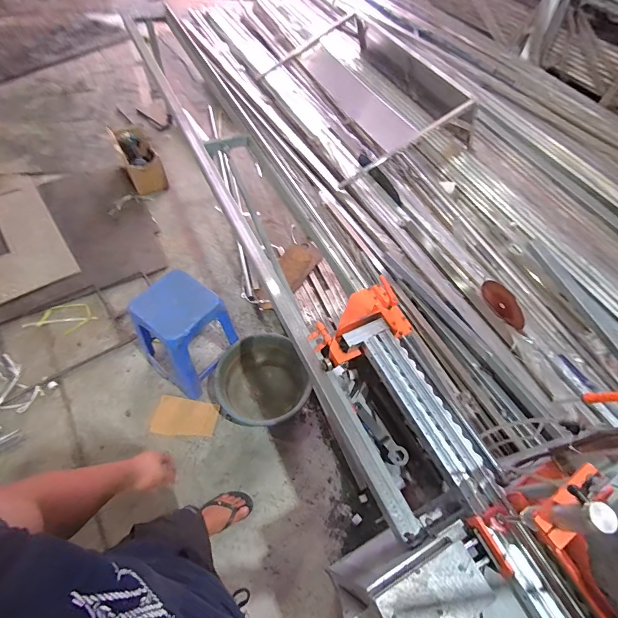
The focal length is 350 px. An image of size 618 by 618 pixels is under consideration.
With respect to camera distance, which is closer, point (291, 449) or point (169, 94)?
point (291, 449)

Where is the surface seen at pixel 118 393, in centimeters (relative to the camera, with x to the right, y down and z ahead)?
(-86.1, 38.3, 158.0)

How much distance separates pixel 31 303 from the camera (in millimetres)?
1774

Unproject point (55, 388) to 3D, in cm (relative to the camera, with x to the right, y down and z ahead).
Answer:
(-115.1, 35.9, 158.2)

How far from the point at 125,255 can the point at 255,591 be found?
5.732 ft

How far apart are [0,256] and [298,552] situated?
2131 mm

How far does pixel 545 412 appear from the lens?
54.88 inches

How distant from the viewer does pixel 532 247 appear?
1.722 metres

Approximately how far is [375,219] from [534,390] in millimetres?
1189

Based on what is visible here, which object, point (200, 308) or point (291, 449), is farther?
point (291, 449)

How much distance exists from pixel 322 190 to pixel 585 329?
1.561 meters

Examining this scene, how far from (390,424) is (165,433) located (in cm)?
103.7

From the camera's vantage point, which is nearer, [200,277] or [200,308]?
[200,308]

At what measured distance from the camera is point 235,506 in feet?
4.326

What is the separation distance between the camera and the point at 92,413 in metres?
1.548

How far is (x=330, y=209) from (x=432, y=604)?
1.893 metres

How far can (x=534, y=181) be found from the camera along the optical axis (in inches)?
87.03

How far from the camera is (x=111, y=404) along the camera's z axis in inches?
61.55

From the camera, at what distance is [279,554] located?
4.257 ft

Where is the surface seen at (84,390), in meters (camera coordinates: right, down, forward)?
(-1.019, 0.368, 1.585)

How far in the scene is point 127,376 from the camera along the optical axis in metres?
1.606

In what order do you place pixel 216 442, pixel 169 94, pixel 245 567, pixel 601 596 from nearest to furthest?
pixel 601 596
pixel 245 567
pixel 216 442
pixel 169 94

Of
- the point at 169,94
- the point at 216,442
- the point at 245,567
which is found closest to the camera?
the point at 245,567
